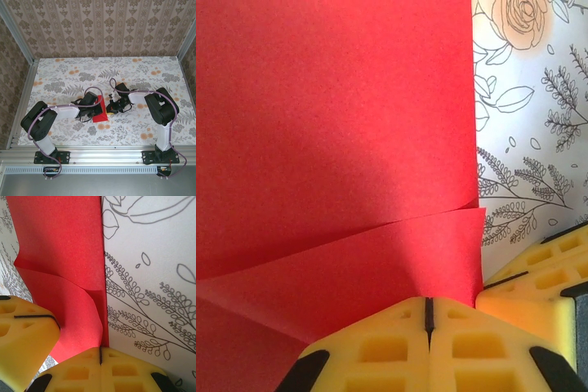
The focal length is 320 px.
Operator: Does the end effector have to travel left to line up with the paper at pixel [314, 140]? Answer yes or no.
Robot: Yes.
